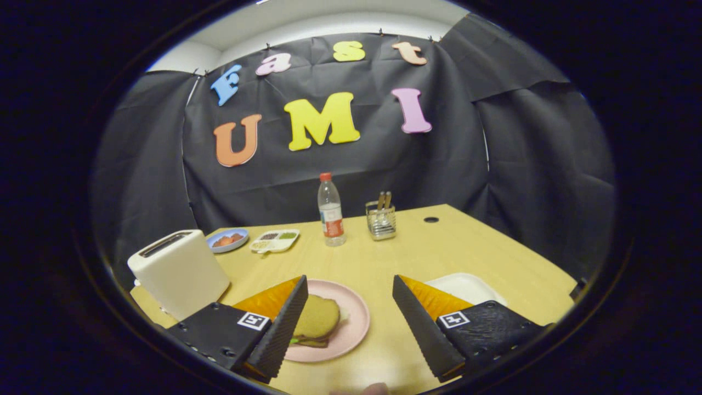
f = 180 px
<question>distance from camera to the divided white tray @ [274, 240] (cm)?</question>
<answer>Roughly 55.7 cm.</answer>
<question>Between the pink plate @ [356, 315] and the divided white tray @ [274, 240], how far is it (cm)?</question>
<answer>Roughly 45.1 cm.</answer>
<question>Estimate the real-world distance between the surface at [226, 263] and the blue dish @ [227, 240]. Answer in cm.</question>
<answer>Roughly 18.0 cm.</answer>
<question>When you look at this picture and think about how far things are from the camera, which would you say is nearer, the blue dish @ [227, 240] or the pink plate @ [356, 315]?</question>
<answer>The pink plate.</answer>
<question>Depth check: is the surface at [225, 270] in front of the surface at [284, 154] from the camera's point of view?</question>
<answer>Yep.</answer>
<question>Give the depth of the surface at [487, 233] relative to the camera. Answer in cm.</question>
<answer>Roughly 40.2 cm.</answer>
<question>What's the camera's distance to the surface at [463, 140] (cm)?</question>
<answer>Roughly 79.5 cm.</answer>
<question>Please report the distance between the lens and the surface at [226, 263]. Answer in cm.</question>
<answer>Roughly 41.3 cm.</answer>
